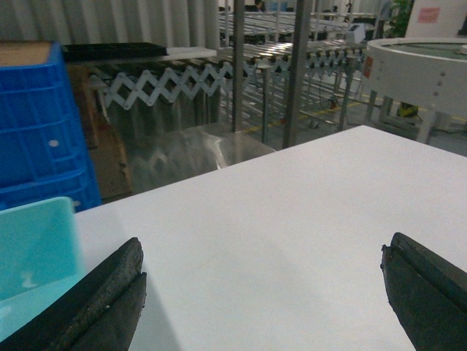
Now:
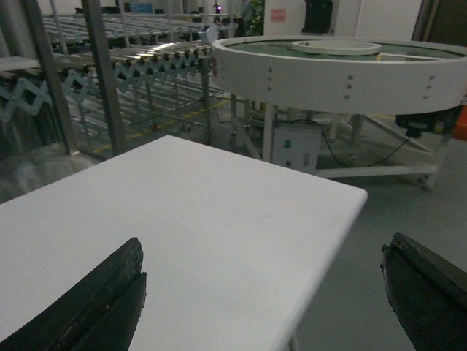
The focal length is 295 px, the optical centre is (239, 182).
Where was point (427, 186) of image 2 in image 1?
out of view
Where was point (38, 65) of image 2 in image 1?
[215, 55]
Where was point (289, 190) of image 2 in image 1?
out of view
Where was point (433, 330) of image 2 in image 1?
on the gripper
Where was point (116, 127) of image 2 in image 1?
[293, 114]
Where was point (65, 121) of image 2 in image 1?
[238, 104]
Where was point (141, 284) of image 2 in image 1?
on the gripper
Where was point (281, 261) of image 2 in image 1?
out of view
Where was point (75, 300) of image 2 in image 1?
on the gripper
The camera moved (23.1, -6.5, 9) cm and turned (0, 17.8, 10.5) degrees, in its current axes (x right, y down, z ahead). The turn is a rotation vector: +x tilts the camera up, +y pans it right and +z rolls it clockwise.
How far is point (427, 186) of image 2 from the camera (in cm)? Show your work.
In image 1: out of view, so can't triangulate
Depth: about 206.7 cm
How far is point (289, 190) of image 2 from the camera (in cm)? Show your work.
In image 1: out of view, so can't triangulate
Depth: about 54.8 cm
